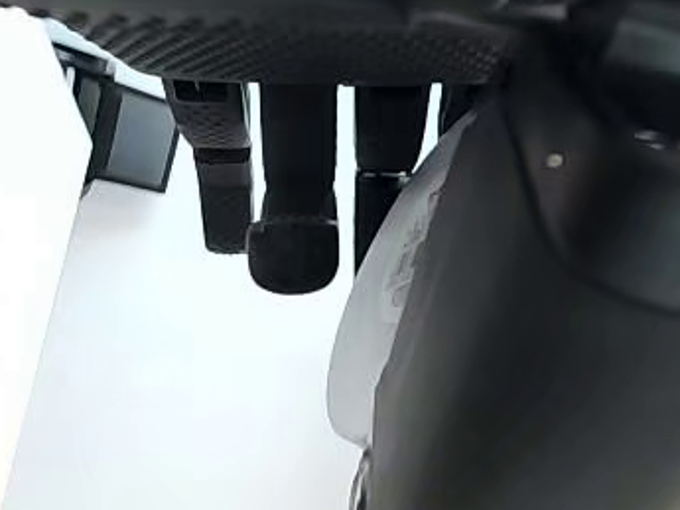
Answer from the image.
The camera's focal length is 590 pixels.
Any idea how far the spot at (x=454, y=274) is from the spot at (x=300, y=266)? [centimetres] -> roughly 10.3cm
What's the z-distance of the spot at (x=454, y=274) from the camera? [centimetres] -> roughly 5.4cm
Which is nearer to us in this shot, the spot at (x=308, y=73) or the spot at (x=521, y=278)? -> the spot at (x=521, y=278)
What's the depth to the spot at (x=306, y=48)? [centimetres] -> roughly 7.6cm
